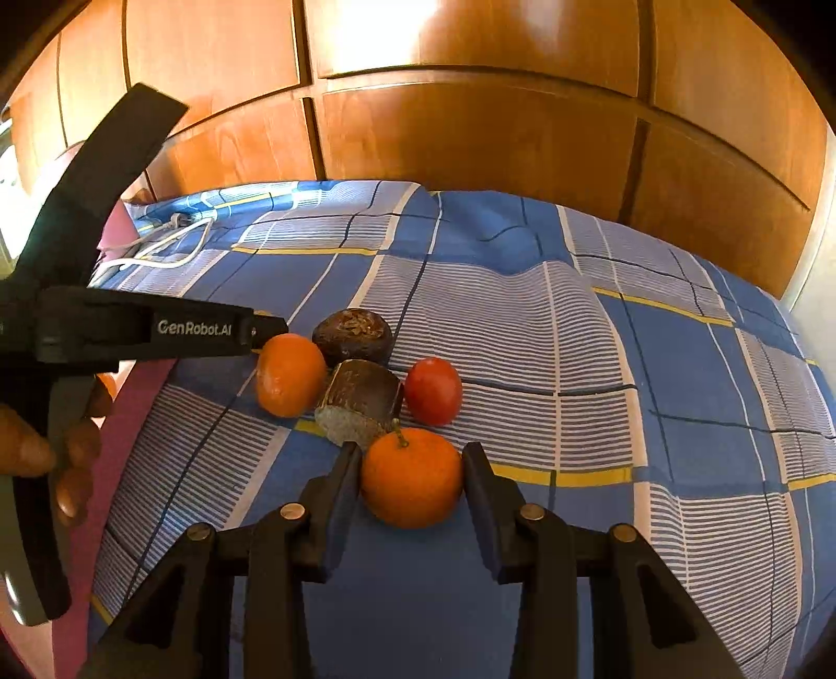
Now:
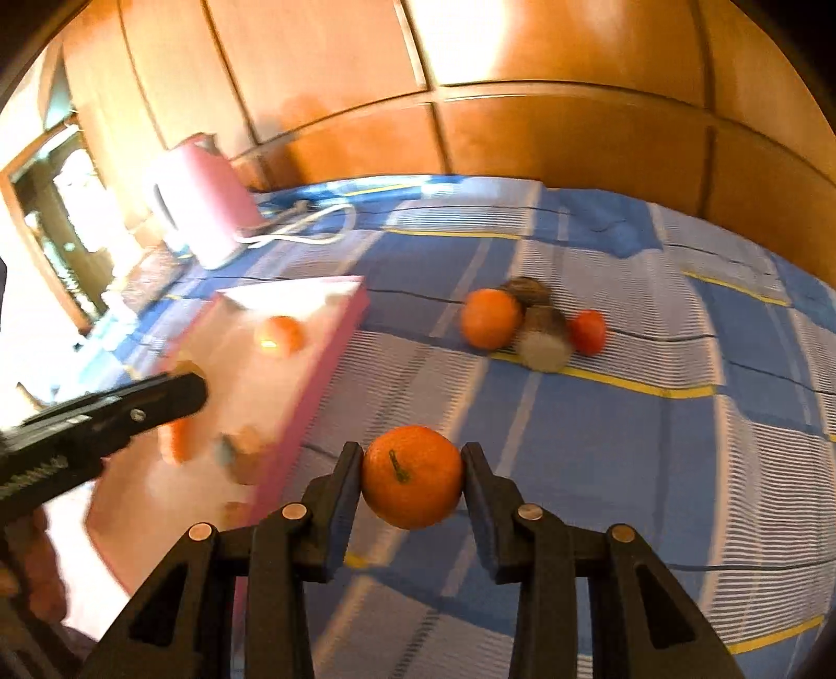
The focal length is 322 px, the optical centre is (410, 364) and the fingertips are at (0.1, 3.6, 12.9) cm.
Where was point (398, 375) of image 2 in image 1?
[192, 451]
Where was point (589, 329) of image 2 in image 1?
[435, 388]
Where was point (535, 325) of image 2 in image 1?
[335, 395]
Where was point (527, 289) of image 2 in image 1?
[352, 330]
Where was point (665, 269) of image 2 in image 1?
[569, 287]
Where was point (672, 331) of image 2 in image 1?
[571, 379]
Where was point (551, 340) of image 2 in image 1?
[351, 417]
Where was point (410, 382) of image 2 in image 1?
[200, 462]
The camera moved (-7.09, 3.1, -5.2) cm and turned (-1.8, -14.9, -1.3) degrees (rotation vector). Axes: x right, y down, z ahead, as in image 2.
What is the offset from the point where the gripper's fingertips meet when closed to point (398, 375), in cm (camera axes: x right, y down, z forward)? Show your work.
Same point in image 1: (192, 451)
Lens distortion: too large to triangulate
Depth by eye ≈ 21.7 cm
Right of the camera = (x - centre x) · depth / focal length = (398 - 410) · 21.7 / 322 = -0.8 cm
Down from the camera = (y - centre y) · depth / focal length = (375 - 364) · 21.7 / 322 = 0.7 cm
Offset = (right, down, depth) - fingertips = (-0.8, 0.7, 21.7) - (0.1, 3.6, 12.9) = (-0.9, -2.9, 8.8) cm
Between the fingers? no
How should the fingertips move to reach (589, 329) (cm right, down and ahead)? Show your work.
Same point in image 1: (435, 388)
Lens distortion: too large to triangulate
Depth by eye ≈ 18.1 cm
Right of the camera ≈ 11.4 cm
Down from the camera ≈ -2.3 cm
Offset = (right, down, depth) - fingertips = (11.4, -2.3, 18.1) - (0.1, 3.6, 12.9) = (11.3, -5.9, 5.2) cm
Between the fingers? no
